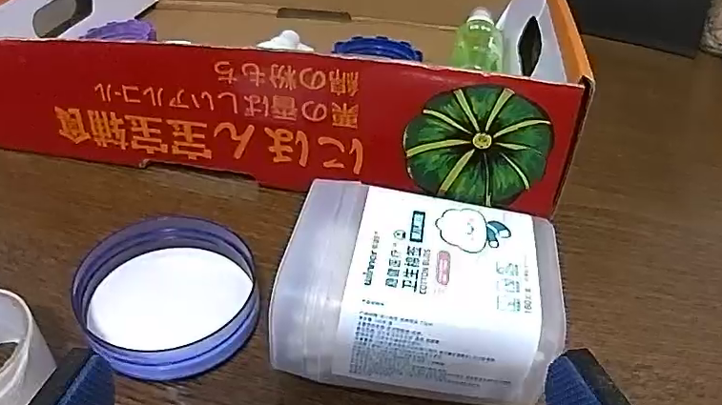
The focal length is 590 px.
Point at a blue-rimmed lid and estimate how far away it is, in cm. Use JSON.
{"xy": [135, 240], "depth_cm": 22.1}
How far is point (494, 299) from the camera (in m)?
0.156
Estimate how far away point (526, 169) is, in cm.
22.6
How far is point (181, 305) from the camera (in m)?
0.204
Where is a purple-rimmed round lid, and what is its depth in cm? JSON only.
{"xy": [167, 296], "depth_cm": 20.6}
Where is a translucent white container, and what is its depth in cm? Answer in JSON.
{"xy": [395, 292], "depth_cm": 15.7}
